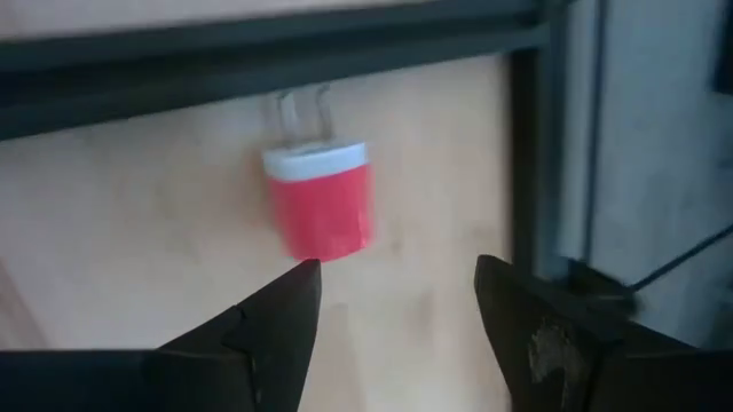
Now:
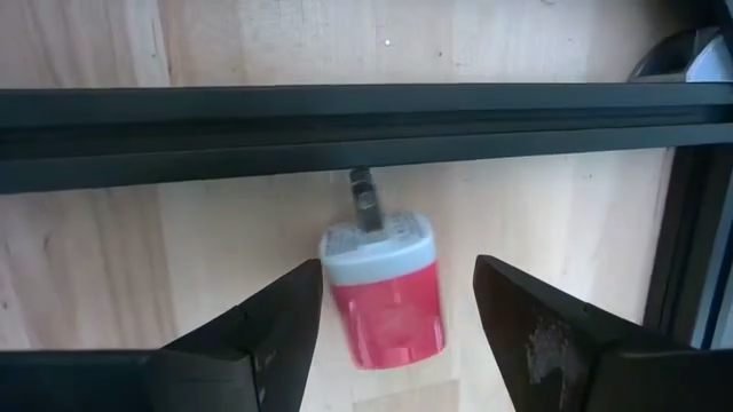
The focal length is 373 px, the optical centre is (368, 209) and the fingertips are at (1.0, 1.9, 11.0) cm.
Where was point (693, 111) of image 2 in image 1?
[507, 19]
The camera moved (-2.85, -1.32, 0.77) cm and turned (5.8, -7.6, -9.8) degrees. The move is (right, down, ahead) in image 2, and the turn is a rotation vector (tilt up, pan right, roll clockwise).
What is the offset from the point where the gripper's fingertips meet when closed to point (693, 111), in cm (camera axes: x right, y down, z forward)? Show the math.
In image 1: (507, 19)
Lens distortion: small
With the camera's turn undone = (507, 19) rotated by (-5.8, 7.6, 9.8) degrees = (588, 84)
Parallax in x = 588 − 693 = -105 px
Pixels from centre = 588 − 368 = 220 px
Depth = (focal length × move right − pixels from centre × move ahead) ÷ parallax = (373 × (-2.85) − 220 × 0.77) ÷ (-105) = (-1063.05 − 169.4) ÷ (-105) = -1232.45 ÷ (-105) = 11.7 cm
Right of the camera ≈ 10.4 cm
Down from the camera ≈ -3.1 cm
From the fingertips = (right, down, depth) − fingertips = (10.4, -3.1, 11.7) − (1.0, 1.9, 11.0) = (9.4, -5.0, 0.7) cm
Would closing now pinch that exact spot? no
